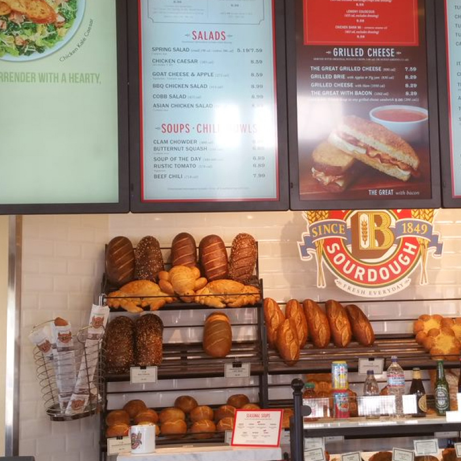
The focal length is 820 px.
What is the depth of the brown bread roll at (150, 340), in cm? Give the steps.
Edges: (148, 313), (148, 366)
Real size ≈ 32.0 cm
Apparent size = 366 − 313 = 53 px
Depth = focal length × real size ÷ apparent size = 820 × 32.0 ÷ 53 = 495.1 cm
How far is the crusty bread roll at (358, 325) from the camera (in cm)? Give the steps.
Edges: (354, 304), (366, 346)
Real size ≈ 27.3 cm
Apparent size = √((366 − 354)² + (346 − 304)²) = 44 px
Depth = focal length × real size ÷ apparent size = 820 × 27.3 ÷ 44 = 508.8 cm
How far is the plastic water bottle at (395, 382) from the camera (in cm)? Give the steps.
Edges: (395, 356), (395, 415)
Real size ≈ 24.6 cm
Apparent size = 415 − 356 = 59 px
Depth = focal length × real size ÷ apparent size = 820 × 24.6 ÷ 59 = 341.9 cm
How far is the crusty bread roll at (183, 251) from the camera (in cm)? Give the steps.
Edges: (184, 232), (184, 265)
Real size ≈ 21.4 cm
Apparent size = 265 − 232 = 33 px
Depth = focal length × real size ÷ apparent size = 820 × 21.4 ÷ 33 = 531.8 cm
